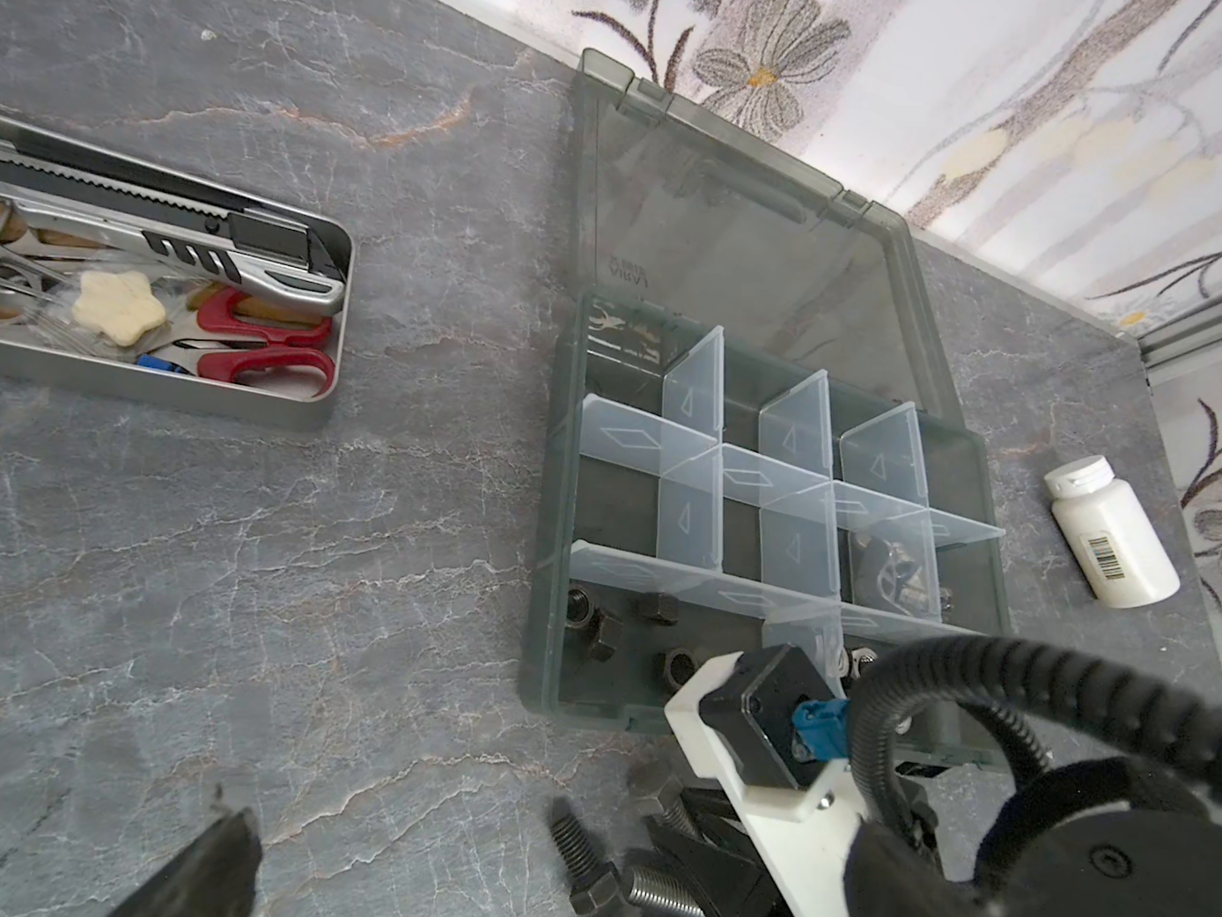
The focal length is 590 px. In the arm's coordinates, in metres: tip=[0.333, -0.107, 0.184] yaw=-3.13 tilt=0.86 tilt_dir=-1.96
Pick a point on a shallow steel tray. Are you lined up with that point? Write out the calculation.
Shallow steel tray: at (52, 377)
Going straight down, the gripper lands at: (374, 763)
Error right in the image ≈ -0.132 m
Error up in the image ≈ 0.134 m
Image right, in the arm's axes = (cos(yaw), sin(yaw)) = (cos(-3.13), sin(-3.13)) = (-1.000, -0.012)
Image up, in the arm's axes = (-sin(yaw), cos(yaw)) = (0.012, -1.000)
Move = error right × image right + error up × image up = -0.132 × (-1.000, -0.012) + 0.134 × (0.012, -1.000) = (0.134, -0.132) m
Target = tip + move = (0.333, -0.107) + (0.134, -0.132) = (0.467, -0.239) m
Length of the move = √(0.134² + (-0.132)²) = 0.188 m
Lined up (within 0.02 m)? 0.188 ≥ 0.02, so no
